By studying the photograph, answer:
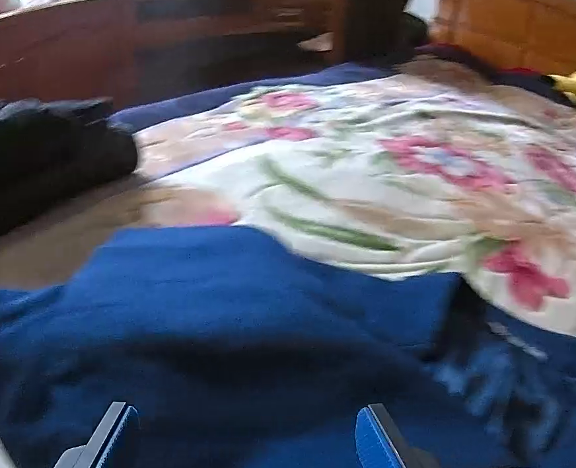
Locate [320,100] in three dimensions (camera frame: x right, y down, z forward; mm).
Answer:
(71, -282, 828)

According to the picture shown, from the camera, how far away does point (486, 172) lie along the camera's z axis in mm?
616

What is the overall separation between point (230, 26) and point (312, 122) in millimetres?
772

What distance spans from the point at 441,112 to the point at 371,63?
40.1cm

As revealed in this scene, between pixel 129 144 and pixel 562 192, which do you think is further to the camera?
pixel 562 192

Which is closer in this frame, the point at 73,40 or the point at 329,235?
the point at 329,235

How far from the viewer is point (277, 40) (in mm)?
1429

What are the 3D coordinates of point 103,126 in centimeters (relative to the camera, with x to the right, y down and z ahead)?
(-17.6, -11.2, 36.2)

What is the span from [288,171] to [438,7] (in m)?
1.504

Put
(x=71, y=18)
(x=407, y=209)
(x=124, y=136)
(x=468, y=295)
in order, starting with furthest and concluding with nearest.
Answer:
(x=71, y=18) → (x=407, y=209) → (x=124, y=136) → (x=468, y=295)

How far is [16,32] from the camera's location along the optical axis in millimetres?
712

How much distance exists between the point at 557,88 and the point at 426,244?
1220mm

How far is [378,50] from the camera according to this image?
121.0cm

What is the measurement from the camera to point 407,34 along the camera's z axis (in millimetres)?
1312

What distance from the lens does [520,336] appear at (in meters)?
0.299

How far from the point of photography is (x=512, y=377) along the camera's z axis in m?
0.258

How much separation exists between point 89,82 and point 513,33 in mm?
1541

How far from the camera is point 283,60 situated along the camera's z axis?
149.8cm

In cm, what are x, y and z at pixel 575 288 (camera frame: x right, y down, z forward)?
(33.0, 4.4, 37.7)

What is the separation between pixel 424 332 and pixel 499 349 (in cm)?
7.3

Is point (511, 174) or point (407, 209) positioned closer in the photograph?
point (407, 209)

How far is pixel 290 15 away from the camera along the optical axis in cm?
142.3

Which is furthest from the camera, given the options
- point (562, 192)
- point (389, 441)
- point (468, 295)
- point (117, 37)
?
point (117, 37)
